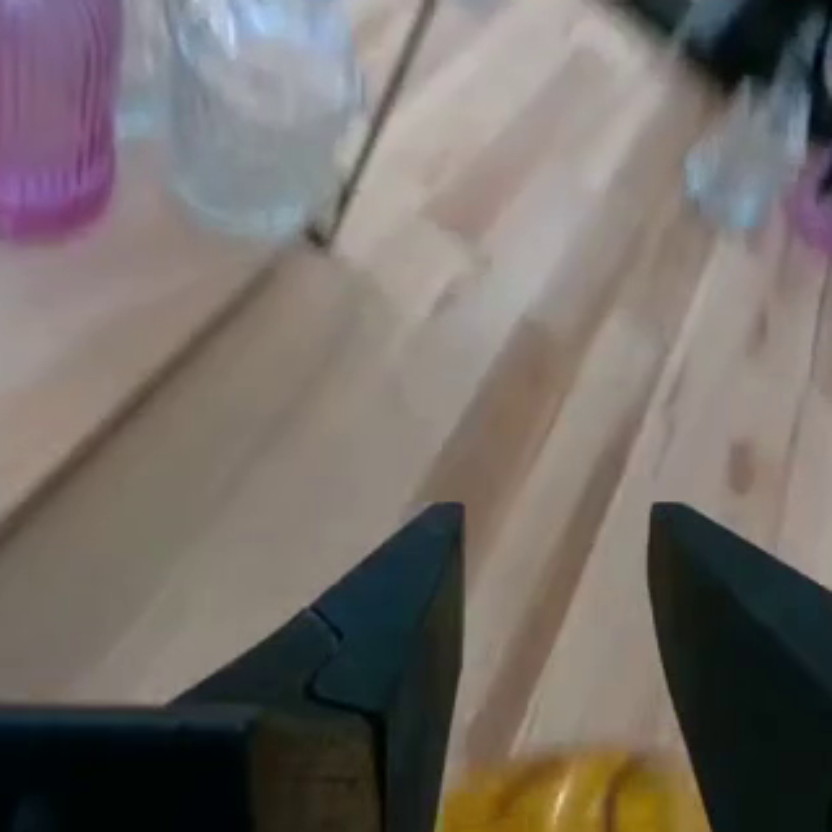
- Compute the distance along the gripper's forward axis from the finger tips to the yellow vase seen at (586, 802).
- Close to 8.8 centimeters.
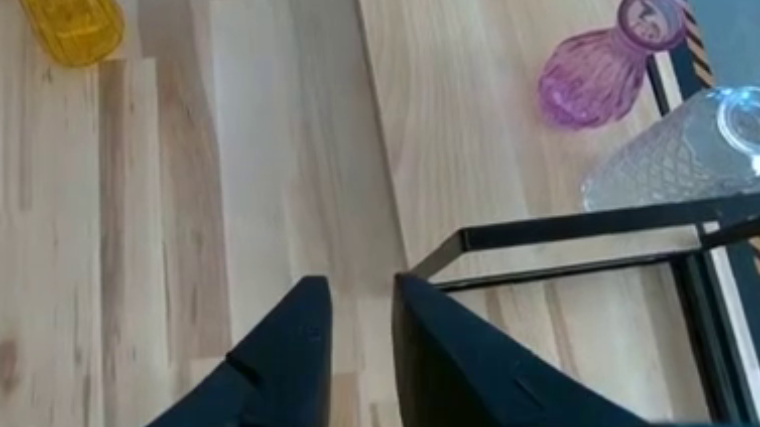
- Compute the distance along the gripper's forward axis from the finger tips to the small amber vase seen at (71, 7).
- Close to 36.3 centimeters.
